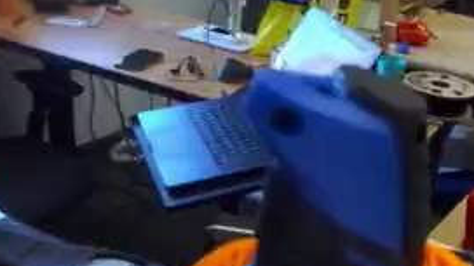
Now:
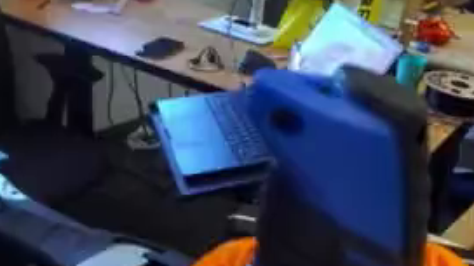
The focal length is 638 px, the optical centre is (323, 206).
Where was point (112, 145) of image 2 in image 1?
[94, 159]
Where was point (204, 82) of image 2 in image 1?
[185, 92]
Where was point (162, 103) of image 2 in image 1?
[143, 115]
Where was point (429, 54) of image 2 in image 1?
[408, 55]
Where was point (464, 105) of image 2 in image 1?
[446, 104]
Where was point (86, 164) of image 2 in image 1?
[69, 179]
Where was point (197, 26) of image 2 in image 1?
[175, 36]
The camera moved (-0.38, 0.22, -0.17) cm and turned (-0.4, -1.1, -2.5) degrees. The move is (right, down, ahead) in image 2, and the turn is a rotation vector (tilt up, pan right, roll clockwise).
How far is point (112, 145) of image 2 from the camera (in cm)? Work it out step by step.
Same point in image 1: (94, 159)
Lens distortion: small
Corrected for the turn = (94, 159) rotated by (0.4, 1.1, 2.5) degrees = (110, 145)
Shift in x = 110 − 112 = -2 px, too small to triangulate
Depth ≈ 300.5 cm
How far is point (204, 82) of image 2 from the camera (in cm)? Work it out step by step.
Same point in image 1: (185, 92)
Lens distortion: small
Corrected for the turn = (185, 92) rotated by (0.4, 1.1, 2.5) degrees = (203, 82)
Shift in x = 203 − 204 = -1 px, too small to triangulate
Depth ≈ 162.2 cm
